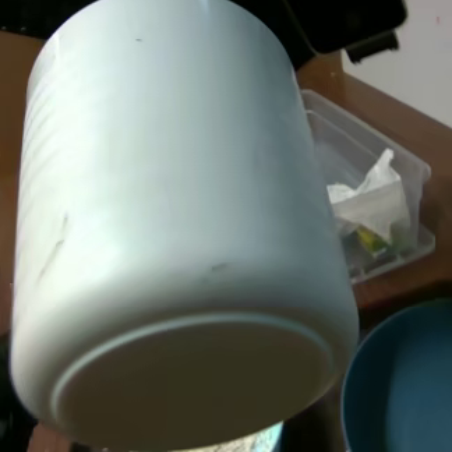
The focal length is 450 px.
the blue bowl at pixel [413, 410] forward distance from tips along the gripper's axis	7.4 in
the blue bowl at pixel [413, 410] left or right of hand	right
